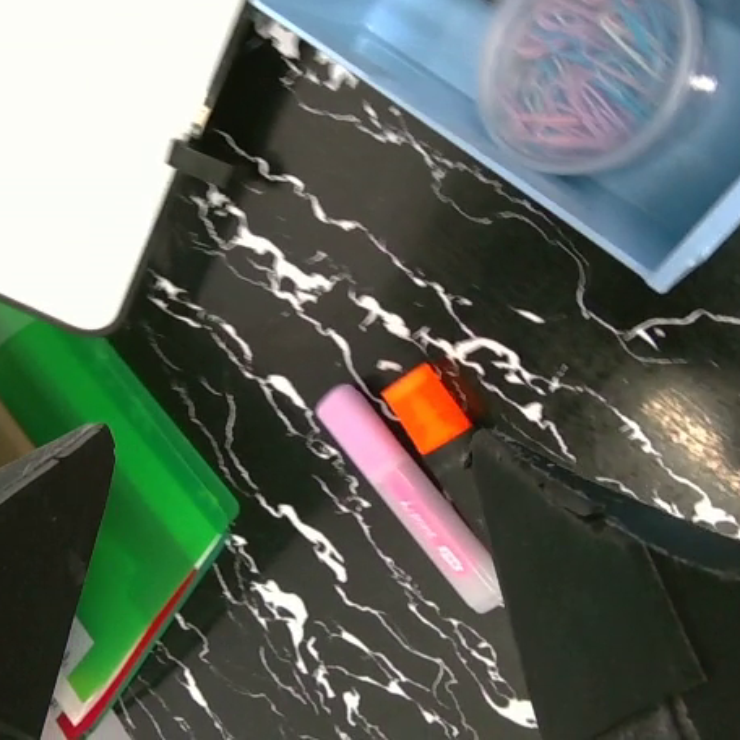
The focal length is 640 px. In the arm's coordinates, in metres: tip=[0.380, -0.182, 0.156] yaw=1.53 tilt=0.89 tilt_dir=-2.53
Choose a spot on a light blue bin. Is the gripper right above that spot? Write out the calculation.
Light blue bin: at (427, 41)
Spot straight below the gripper: (501, 351)
Error right in the picture: about -0.036 m
Error up in the picture: about 0.124 m
Picture right, in the arm's axes = (cos(yaw), sin(yaw)) = (cos(1.53), sin(1.53)) = (0.041, 0.999)
Picture up, in the arm's axes = (-sin(yaw), cos(yaw)) = (-0.999, 0.041)
Move = error right * picture right + error up * picture up = -0.036 * (0.041, 0.999) + 0.124 * (-0.999, 0.041) = (-0.125, -0.031) m
Goal = tip + move = (0.380, -0.182) + (-0.125, -0.031) = (0.255, -0.213) m
Distance to move = sqrt((-0.125)^2 + (-0.031)^2) = 0.129 m
Lined up (within 0.02 m)? 0.129 >= 0.02, so no
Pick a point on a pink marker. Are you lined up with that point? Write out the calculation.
Pink marker: at (403, 489)
Spot straight below the gripper: (501, 351)
Error right in the picture: about -0.034 m
Error up in the picture: about -0.064 m
Picture right, in the arm's axes = (cos(yaw), sin(yaw)) = (cos(1.53), sin(1.53)) = (0.041, 0.999)
Picture up, in the arm's axes = (-sin(yaw), cos(yaw)) = (-0.999, 0.041)
Move = error right * picture right + error up * picture up = -0.034 * (0.041, 0.999) + (-0.064) * (-0.999, 0.041) = (0.063, -0.037) m
Goal = tip + move = (0.380, -0.182) + (0.063, -0.037) = (0.443, -0.219) m
Distance to move = sqrt(0.063^2 + (-0.037)^2) = 0.073 m
Lined up (within 0.02 m)? 0.073 >= 0.02, so no
